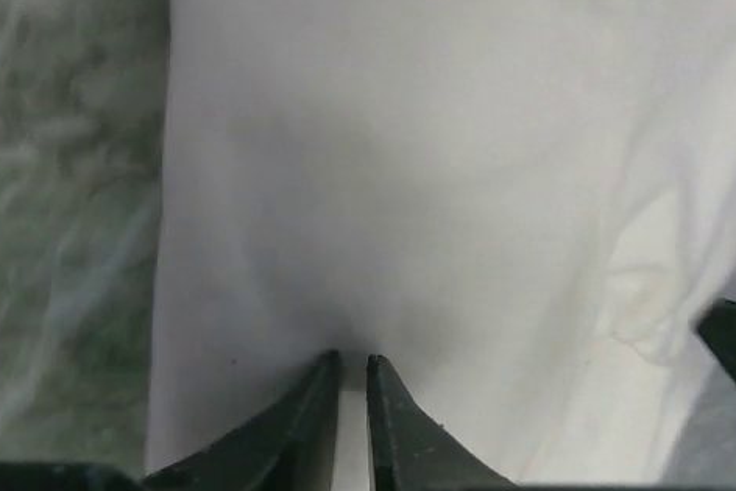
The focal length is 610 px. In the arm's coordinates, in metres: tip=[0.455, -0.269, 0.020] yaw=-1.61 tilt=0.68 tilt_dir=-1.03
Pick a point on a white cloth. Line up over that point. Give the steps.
White cloth: at (477, 151)
Where the gripper would land: (348, 367)
Offset right in the picture ≈ 0.032 m
Offset up in the picture ≈ 0.049 m
Picture right, in the arm's axes = (cos(yaw), sin(yaw)) = (cos(-1.61), sin(-1.61)) = (-0.039, -0.999)
Picture up, in the arm's axes = (-sin(yaw), cos(yaw)) = (0.999, -0.039)
Move = offset right × picture right + offset up × picture up = 0.032 × (-0.039, -0.999) + 0.049 × (0.999, -0.039) = (0.048, -0.034) m
New position = tip + move = (0.455, -0.269) + (0.048, -0.034) = (0.503, -0.303) m
Length of the move = √(0.048² + (-0.034)²) = 0.059 m
Already lined up (within 0.02 m)? 0.059 ≥ 0.02, so no
